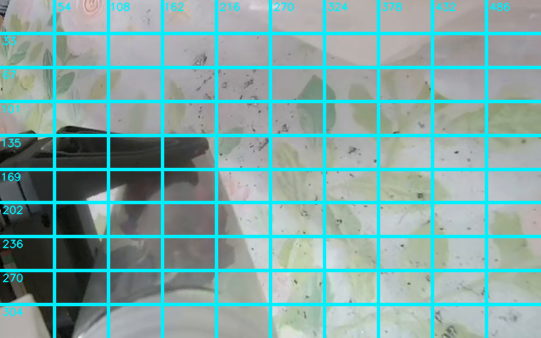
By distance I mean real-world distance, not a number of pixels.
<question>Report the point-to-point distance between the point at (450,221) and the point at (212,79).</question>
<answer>21.1 cm</answer>
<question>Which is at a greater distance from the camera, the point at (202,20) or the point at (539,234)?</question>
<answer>the point at (202,20)</answer>
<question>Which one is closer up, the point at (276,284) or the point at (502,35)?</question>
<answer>the point at (502,35)</answer>
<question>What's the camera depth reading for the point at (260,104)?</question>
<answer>35.1 cm</answer>
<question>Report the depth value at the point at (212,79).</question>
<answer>37.1 cm</answer>
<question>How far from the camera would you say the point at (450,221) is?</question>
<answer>29.9 cm</answer>
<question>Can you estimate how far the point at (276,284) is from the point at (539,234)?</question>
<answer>16.9 cm</answer>
